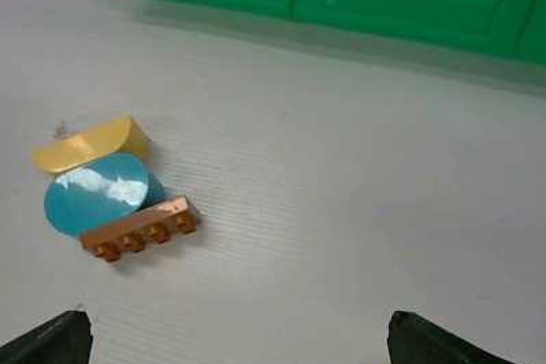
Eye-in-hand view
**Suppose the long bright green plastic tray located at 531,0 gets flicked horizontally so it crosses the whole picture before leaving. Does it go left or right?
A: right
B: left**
B

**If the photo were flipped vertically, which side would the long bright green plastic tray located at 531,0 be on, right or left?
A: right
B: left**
A

